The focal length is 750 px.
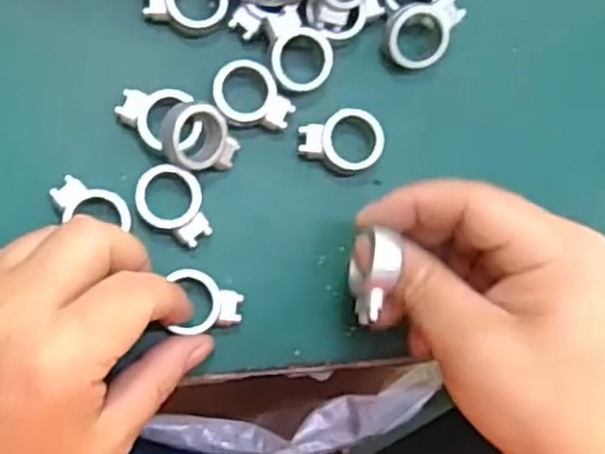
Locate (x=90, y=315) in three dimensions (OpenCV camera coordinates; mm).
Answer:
(-68, 28, 234)

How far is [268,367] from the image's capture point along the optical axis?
302 mm

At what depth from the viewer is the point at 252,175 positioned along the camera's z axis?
313 millimetres

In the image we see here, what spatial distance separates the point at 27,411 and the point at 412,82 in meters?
0.21

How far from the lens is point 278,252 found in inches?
12.29

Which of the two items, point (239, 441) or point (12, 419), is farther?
point (239, 441)

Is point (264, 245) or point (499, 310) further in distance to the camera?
point (264, 245)

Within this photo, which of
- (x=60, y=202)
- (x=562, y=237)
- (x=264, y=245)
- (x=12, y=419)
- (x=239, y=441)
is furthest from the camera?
(x=239, y=441)

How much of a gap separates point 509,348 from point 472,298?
0.074ft

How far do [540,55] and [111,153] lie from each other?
19.7cm

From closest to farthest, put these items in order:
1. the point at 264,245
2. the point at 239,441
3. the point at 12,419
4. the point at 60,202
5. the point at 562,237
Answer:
the point at 12,419, the point at 562,237, the point at 60,202, the point at 264,245, the point at 239,441

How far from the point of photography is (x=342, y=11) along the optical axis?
0.31 m

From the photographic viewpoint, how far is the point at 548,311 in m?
0.25

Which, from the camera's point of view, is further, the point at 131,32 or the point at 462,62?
the point at 462,62

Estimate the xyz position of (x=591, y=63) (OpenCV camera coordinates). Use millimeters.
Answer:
(130, -74, 362)

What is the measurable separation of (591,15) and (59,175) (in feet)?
0.83

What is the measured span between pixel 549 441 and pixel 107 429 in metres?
0.14

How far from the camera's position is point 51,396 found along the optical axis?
225 millimetres

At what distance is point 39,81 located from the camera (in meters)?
0.29

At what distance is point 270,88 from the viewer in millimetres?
308

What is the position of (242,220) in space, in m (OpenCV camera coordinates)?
(-0.026, -0.002, 0.310)

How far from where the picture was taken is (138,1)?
0.31 m
